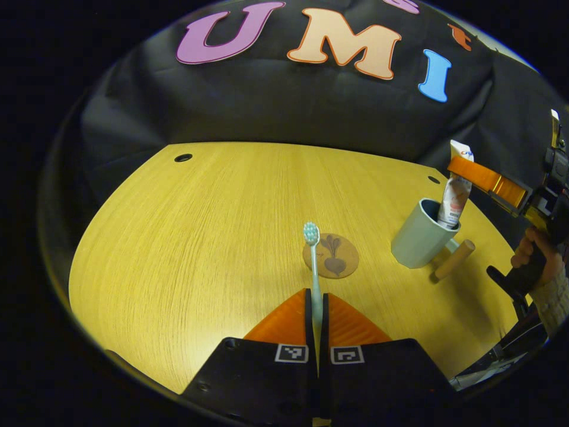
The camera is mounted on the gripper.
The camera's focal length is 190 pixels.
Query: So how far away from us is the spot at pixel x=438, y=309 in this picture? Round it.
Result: Looks like 16 cm.
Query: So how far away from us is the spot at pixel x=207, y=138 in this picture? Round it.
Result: Looks like 55 cm.
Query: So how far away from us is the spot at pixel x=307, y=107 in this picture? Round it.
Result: Looks like 50 cm.
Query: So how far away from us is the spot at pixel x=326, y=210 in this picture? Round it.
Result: Looks like 32 cm.
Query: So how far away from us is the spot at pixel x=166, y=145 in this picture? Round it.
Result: Looks like 53 cm.
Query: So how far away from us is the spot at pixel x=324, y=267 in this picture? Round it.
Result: Looks like 23 cm.
